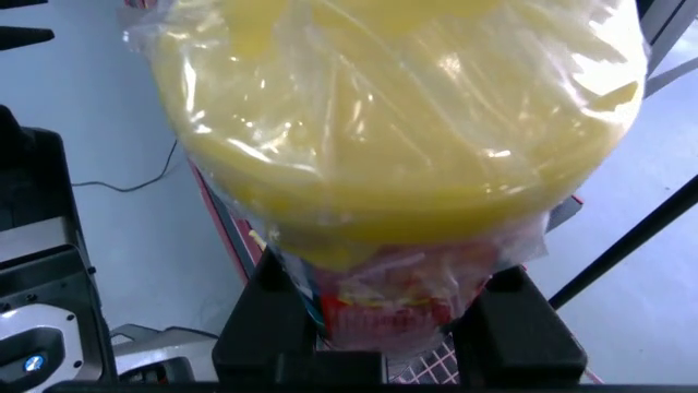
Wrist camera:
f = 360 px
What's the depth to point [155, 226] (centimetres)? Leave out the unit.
121.4
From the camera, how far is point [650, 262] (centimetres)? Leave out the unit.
125.9
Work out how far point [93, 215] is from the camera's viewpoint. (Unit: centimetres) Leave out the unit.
124.2
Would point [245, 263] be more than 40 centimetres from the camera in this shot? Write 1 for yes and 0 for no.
1
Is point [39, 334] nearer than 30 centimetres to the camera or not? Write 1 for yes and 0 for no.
0
